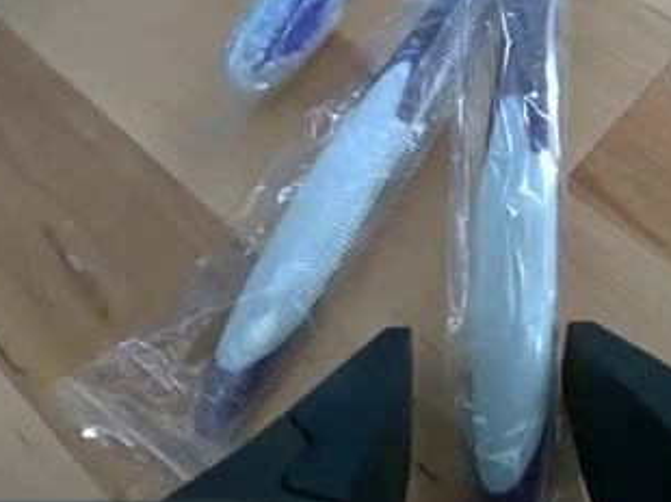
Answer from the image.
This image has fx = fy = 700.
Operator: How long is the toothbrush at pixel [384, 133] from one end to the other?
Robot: 7.9 cm
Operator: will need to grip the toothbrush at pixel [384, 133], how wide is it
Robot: 1.3 cm
